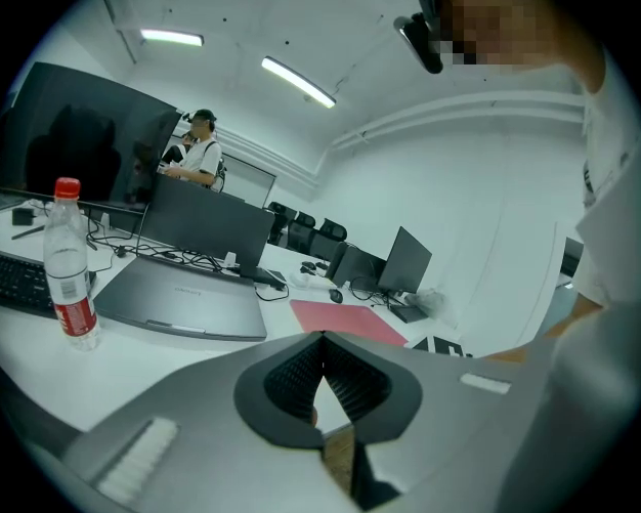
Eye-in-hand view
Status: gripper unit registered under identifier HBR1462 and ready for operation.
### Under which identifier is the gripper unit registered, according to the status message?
The gripper unit is registered under the identifier HBR1462.

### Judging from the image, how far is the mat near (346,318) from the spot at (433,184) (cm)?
182

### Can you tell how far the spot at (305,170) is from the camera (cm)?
290

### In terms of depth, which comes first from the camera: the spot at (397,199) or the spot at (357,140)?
spot at (397,199)

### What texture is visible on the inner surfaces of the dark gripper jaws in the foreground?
The inner surfaces have a ridged texture.

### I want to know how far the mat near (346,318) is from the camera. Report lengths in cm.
57

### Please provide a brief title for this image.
Gripper View of an Office Desk

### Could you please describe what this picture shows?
The picture shows a wide-angle view over a gripper towards a white desk with a closed laptop, monitors, a plastic bottle and a reddish mat, with people standing in the room.

